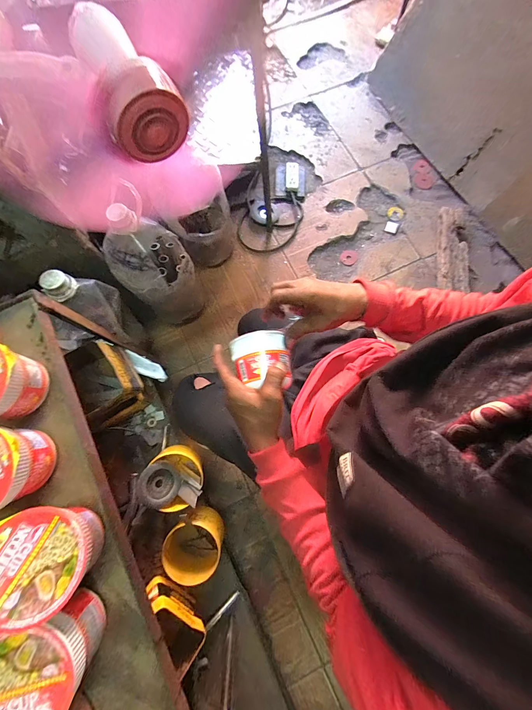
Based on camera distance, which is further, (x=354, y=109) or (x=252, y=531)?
(x=354, y=109)

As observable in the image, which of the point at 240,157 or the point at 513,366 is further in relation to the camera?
the point at 240,157

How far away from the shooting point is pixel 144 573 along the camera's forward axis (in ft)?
1.778

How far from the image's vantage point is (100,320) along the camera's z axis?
545 mm

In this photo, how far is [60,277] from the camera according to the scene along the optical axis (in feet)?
1.548

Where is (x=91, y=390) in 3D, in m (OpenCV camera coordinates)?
(-0.353, 0.072, 0.558)

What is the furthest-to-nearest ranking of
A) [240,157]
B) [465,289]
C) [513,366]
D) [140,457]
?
1. [465,289]
2. [240,157]
3. [140,457]
4. [513,366]

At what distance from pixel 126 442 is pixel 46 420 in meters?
0.297

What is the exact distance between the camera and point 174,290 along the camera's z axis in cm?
63.5

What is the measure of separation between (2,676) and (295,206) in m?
1.083

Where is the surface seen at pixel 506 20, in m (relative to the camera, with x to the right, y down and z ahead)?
(0.576, -0.798, 0.658)

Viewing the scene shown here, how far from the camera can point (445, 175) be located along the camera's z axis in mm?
896

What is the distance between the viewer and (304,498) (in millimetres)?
347

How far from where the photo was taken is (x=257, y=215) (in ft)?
2.953

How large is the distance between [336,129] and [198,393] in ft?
3.363

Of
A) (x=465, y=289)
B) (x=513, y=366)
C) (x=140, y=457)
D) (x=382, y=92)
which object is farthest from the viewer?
(x=382, y=92)

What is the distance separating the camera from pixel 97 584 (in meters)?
0.317

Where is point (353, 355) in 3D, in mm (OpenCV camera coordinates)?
(163, 2, 512)

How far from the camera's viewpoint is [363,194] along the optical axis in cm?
91.6

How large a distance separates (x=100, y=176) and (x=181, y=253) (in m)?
0.243

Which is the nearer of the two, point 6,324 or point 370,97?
point 6,324

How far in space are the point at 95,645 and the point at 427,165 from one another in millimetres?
1326

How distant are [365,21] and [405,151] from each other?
530mm
